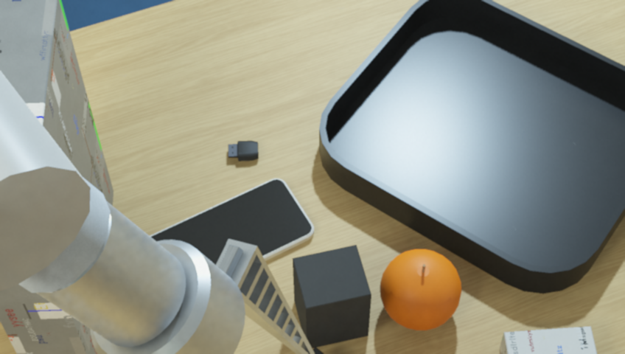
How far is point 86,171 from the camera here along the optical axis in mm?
935

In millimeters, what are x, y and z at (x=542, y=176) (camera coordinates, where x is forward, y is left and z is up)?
(1073, -214, 0)

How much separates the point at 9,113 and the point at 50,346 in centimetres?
41.2

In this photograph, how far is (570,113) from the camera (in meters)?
1.113

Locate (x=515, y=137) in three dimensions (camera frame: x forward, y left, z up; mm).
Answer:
(1098, -193, 37)

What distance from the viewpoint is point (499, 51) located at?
115.6 cm

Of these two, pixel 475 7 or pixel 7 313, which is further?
pixel 475 7

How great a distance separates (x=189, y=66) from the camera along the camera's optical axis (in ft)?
3.780

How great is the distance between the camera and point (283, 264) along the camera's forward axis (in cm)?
102.7

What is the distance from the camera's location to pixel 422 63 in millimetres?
1148

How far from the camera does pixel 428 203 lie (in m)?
1.057

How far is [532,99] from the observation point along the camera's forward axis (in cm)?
112.3

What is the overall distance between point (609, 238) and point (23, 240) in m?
0.639

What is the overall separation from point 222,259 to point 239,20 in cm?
52.8

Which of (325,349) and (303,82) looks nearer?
(325,349)

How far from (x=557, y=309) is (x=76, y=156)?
42.9 cm

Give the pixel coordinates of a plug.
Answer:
[244, 150]

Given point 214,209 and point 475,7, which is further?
point 475,7
